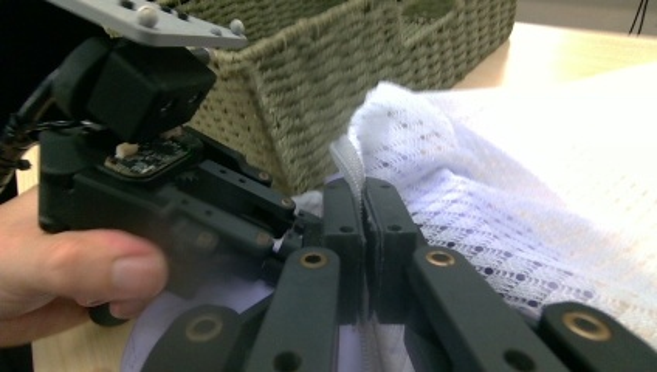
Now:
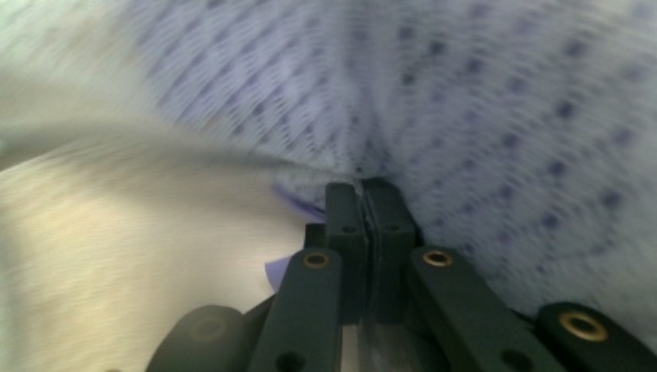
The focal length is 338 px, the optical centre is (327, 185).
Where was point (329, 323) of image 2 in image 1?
on the gripper
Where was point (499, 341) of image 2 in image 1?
on the gripper
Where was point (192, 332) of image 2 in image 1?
on the gripper
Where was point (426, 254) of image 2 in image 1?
on the gripper
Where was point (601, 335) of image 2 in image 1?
on the gripper
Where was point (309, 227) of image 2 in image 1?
on the gripper
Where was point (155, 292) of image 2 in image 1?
out of view
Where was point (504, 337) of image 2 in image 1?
on the gripper
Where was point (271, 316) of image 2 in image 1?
on the gripper
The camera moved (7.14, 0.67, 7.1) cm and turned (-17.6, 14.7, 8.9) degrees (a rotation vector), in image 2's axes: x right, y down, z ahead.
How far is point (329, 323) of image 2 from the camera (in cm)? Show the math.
Match in image 1: it moves with the camera, so can't triangulate
Depth by eye: about 5.3 cm
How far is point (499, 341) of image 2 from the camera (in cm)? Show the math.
Match in image 1: it moves with the camera, so can't triangulate
Depth by eye: about 4.9 cm
